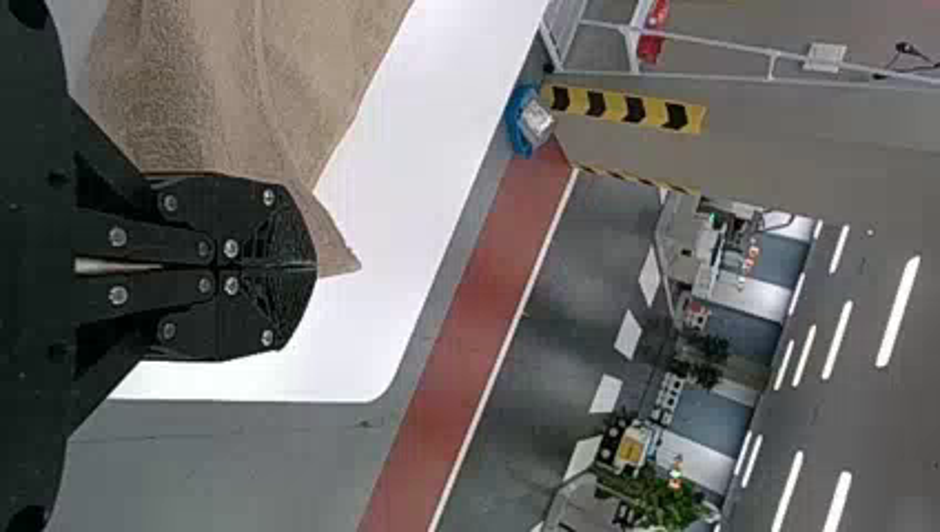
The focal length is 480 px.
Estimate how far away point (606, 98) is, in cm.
233.2
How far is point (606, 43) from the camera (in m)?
2.375
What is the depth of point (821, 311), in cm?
969.3
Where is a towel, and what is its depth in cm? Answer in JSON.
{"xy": [229, 80], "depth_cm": 30.0}
